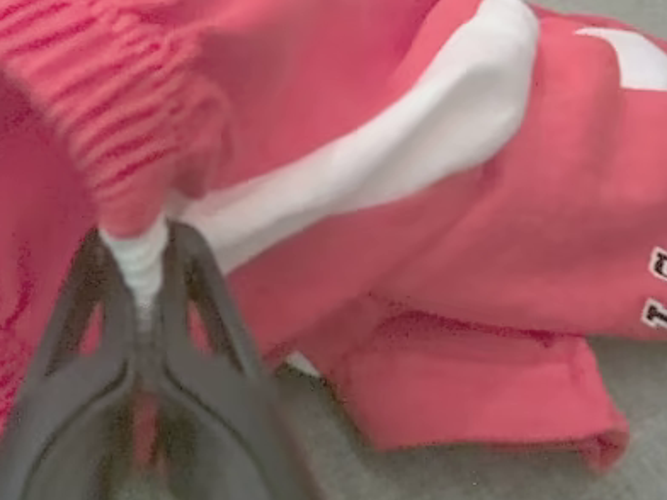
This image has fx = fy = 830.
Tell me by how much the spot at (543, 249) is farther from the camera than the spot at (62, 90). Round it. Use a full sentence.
The spot at (543, 249) is more remote from the camera than the spot at (62, 90) by 8 centimetres.
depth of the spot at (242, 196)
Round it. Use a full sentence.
The z-distance from the camera to the spot at (242, 196) is 12 centimetres.
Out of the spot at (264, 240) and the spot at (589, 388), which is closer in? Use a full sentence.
In the comparison between the spot at (264, 240) and the spot at (589, 388), the closer to the camera is the spot at (264, 240).
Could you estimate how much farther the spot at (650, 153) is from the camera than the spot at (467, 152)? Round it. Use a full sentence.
Measured from the camera, the spot at (650, 153) sits behind the spot at (467, 152) by 5 centimetres.
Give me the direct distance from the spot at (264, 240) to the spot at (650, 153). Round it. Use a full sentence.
The direct distance between the spot at (264, 240) and the spot at (650, 153) works out to 11 centimetres.
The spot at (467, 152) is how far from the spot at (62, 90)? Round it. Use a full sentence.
Going straight from the spot at (62, 90) to the spot at (467, 152) covers 8 centimetres.
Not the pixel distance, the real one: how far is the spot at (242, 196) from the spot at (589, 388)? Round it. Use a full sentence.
The spot at (242, 196) and the spot at (589, 388) are 8 centimetres apart.
